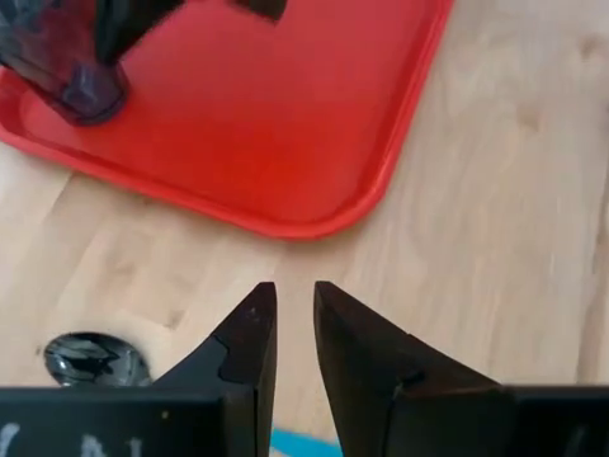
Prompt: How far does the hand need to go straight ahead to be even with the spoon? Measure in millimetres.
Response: 113 millimeters or so.

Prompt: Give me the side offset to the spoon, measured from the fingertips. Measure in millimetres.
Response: My estimate is 115 millimeters left.

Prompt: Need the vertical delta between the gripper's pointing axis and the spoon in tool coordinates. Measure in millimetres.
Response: Moving 106 millimeters down aligns it.

